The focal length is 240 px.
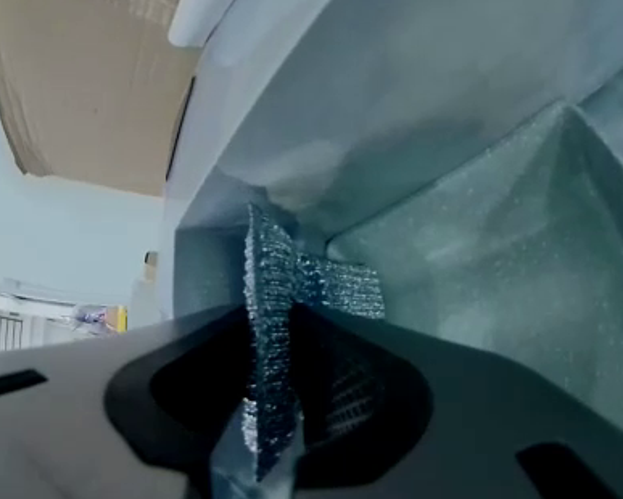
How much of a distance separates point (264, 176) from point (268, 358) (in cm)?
7.3

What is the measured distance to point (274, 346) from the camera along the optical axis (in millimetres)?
101

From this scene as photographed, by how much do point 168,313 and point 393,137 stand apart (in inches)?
4.87

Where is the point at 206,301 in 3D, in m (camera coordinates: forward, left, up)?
(0.111, 0.049, -0.026)

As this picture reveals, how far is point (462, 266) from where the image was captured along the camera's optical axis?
12.7 centimetres

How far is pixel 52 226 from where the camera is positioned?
0.39 metres

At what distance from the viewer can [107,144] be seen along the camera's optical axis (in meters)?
0.20

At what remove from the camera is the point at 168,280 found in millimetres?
112

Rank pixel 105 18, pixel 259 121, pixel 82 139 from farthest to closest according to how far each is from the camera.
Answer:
pixel 82 139 > pixel 105 18 > pixel 259 121

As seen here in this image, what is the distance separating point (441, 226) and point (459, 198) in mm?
18

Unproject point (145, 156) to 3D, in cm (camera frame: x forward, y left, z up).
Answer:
(23.5, 19.8, 10.3)

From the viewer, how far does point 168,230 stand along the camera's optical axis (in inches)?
4.95

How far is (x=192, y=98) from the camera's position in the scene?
127 mm

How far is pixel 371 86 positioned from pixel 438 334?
13.0cm

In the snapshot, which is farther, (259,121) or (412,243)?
(412,243)

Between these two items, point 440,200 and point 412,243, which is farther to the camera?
point 412,243

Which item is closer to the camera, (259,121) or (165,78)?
(259,121)

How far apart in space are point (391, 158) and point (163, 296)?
0.13m

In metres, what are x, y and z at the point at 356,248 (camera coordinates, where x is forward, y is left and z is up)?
(0.162, -0.030, 0.000)

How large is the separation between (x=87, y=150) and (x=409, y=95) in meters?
0.33

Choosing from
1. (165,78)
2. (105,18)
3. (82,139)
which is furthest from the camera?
(82,139)

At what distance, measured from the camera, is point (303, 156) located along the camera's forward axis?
0.254ft

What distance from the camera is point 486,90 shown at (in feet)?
0.20
